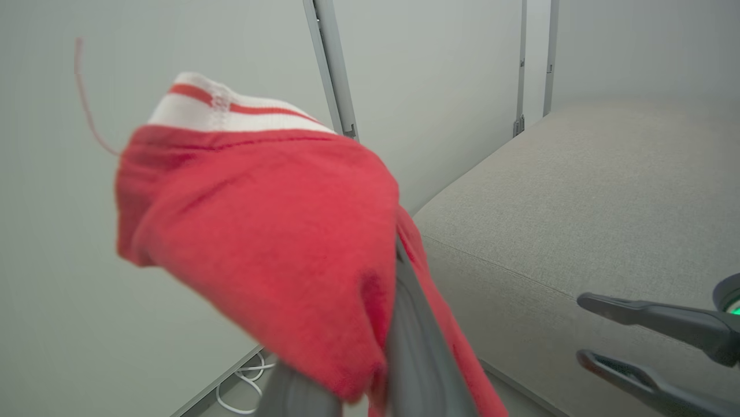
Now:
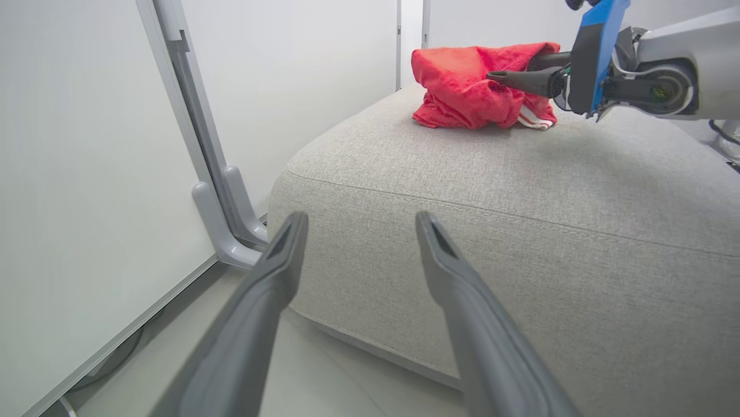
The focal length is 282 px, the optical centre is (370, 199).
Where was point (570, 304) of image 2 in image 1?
[578, 348]
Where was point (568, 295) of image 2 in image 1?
[577, 342]
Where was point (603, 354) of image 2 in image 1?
[601, 385]
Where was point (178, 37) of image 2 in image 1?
[350, 129]
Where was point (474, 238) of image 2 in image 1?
[522, 295]
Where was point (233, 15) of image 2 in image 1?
[383, 105]
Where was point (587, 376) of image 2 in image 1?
[594, 398]
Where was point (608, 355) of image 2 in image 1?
[604, 386]
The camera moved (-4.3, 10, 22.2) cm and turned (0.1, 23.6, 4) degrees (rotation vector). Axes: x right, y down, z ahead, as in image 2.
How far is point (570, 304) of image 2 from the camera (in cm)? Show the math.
Same point in image 1: (578, 348)
Lens distortion: small
Corrected for the turn = (578, 348) rotated by (-0.1, -23.6, -4) degrees = (442, 313)
Disparity in x = 442 - 570 = -128 px
Pixels from centre = 442 - 370 = 72 px
Depth = (focal length * move right - pixels from centre * move ahead) / disparity = (282 * (-4.3) - 72 * 22.2) / (-128) = (-1212.6 - 1598.4) / (-128) = -2811 / (-128) = 22.0 cm
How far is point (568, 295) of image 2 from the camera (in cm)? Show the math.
Same point in image 1: (577, 342)
Lens distortion: small
Corrected for the turn = (577, 342) rotated by (-0.1, -23.6, -4) degrees = (441, 308)
Disparity in x = 441 - 568 = -127 px
Pixels from centre = 441 - 370 = 71 px
Depth = (focal length * move right - pixels from centre * move ahead) / disparity = (282 * (-4.3) - 71 * 22.2) / (-127) = (-1212.6 - 1576.2) / (-127) = -2788.8 / (-127) = 22.0 cm
